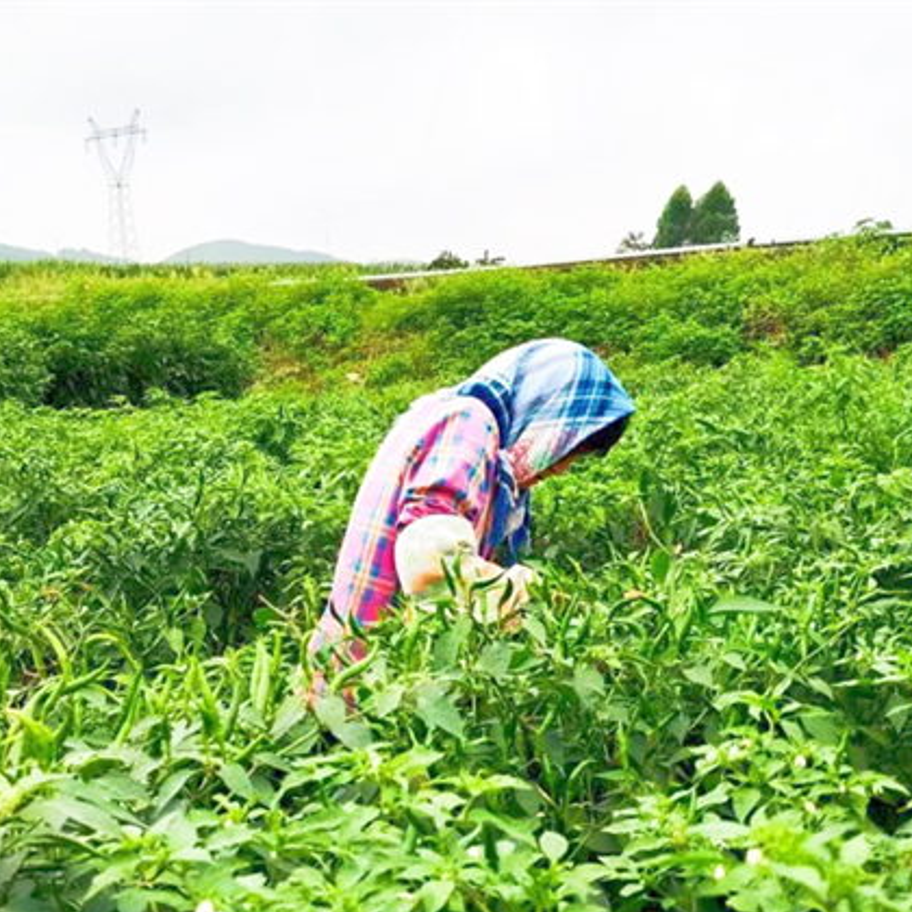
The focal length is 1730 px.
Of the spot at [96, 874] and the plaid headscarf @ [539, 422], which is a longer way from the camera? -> plaid headscarf @ [539, 422]
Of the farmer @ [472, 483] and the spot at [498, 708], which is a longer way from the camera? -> farmer @ [472, 483]
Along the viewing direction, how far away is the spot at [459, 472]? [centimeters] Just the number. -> 358.3
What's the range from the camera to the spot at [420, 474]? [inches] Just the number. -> 141.5
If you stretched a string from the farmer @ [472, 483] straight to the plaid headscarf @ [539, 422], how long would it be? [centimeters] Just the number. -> 30.2
